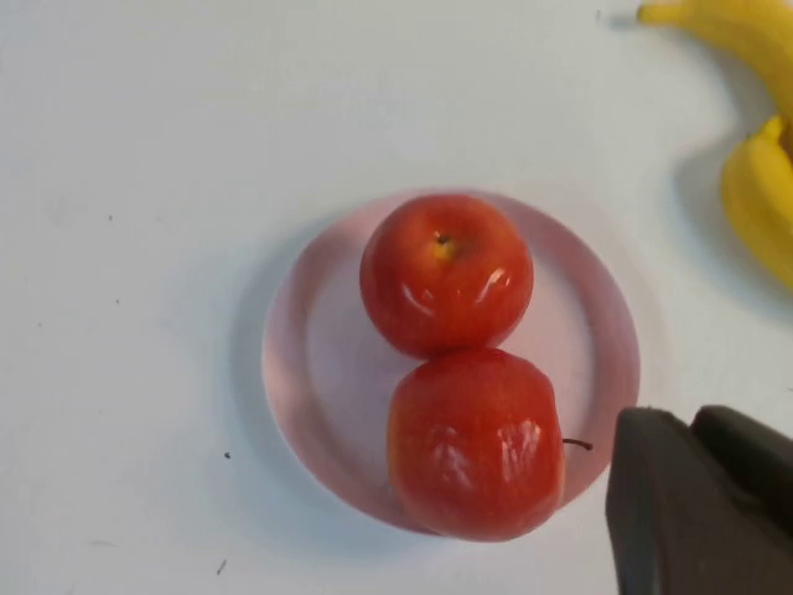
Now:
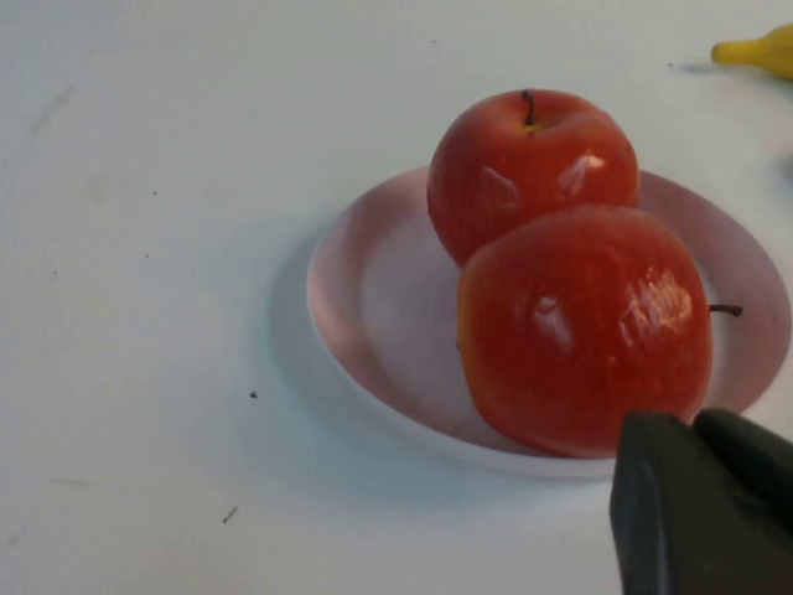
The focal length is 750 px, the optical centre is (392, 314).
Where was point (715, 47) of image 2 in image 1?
[641, 8]
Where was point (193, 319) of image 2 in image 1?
[168, 375]
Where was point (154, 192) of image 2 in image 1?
[108, 218]
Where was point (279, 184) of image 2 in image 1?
[224, 203]
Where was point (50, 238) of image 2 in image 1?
[23, 282]
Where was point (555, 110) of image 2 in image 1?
[465, 233]
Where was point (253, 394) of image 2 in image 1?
[226, 454]
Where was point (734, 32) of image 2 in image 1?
out of view
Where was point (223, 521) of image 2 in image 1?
[217, 572]
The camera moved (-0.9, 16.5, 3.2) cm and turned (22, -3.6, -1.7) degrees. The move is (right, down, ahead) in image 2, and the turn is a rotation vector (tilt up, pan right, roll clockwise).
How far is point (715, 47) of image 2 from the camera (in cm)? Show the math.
Match in image 1: (641, 8)
Lens distortion: small
Corrected for the turn = (641, 8) rotated by (-22, 3.6, 1.7) degrees = (679, 316)
Disparity in y = 316 - 47 = 269 px
Pixels from centre = 316 - 314 = 2 px
Depth = (focal length * move down - pixels from centre * move ahead) / disparity = (750 * 16.5 - 2 * 3.2) / 269 = (12375 - 6.4) / 269 = 12368.6 / 269 = 46.0 cm
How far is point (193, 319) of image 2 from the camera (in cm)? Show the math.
Match in image 1: (168, 375)
Lens distortion: small
Corrected for the turn = (168, 375) rotated by (-22, 3.6, 1.7) degrees = (191, 679)
Disparity in y = 679 - 319 = 360 px
Pixels from centre = 679 - 314 = 365 px
Depth = (focal length * move down - pixels from centre * move ahead) / disparity = (750 * 16.5 - 365 * 3.2) / 360 = (12375 - 1168) / 360 = 11207 / 360 = 31.1 cm
